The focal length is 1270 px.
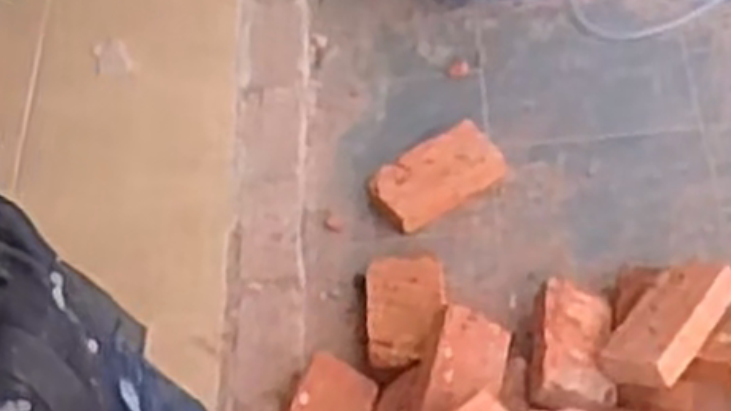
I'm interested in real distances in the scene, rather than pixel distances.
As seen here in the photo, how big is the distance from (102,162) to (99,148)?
1.08 inches

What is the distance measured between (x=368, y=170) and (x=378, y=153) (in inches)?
1.34

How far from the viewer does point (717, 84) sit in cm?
187.9

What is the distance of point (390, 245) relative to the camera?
69.68 inches

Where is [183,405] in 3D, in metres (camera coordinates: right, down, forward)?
(-0.144, 0.159, 1.009)

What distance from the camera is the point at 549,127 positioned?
1.871m

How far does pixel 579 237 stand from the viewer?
5.671 ft

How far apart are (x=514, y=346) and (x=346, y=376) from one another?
0.229m

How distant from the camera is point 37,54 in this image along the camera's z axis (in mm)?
1961

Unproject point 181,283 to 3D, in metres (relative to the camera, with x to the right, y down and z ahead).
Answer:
(-0.244, 0.105, 1.711)

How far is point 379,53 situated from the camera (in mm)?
1986

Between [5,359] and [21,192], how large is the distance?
118.0 cm

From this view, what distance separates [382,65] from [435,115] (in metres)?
0.128

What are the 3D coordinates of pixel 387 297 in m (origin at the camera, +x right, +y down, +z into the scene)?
(0.029, 0.120, 1.651)

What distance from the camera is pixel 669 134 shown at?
1.845 metres

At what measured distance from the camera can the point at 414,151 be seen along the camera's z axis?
1829mm

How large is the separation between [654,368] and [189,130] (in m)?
0.772

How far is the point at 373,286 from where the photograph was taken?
1668 millimetres
